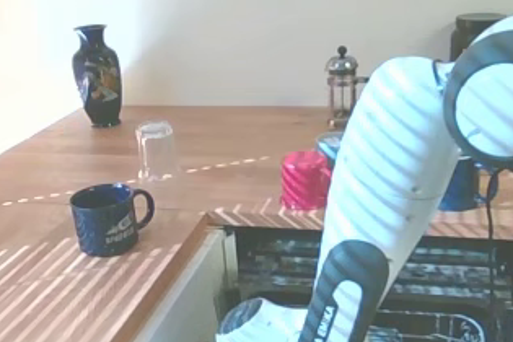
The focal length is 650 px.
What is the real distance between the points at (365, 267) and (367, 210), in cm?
5.4
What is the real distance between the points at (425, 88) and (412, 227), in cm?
13.5
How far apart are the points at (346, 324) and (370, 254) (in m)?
0.076
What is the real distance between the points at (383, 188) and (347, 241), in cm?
6.1
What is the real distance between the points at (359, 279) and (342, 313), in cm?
3.9
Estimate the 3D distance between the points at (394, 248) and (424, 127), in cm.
11.9
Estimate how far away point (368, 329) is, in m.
0.631
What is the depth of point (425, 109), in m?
0.579
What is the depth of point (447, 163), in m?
0.608
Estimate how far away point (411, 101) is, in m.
0.580
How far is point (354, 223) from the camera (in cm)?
62.4
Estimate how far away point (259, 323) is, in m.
0.766
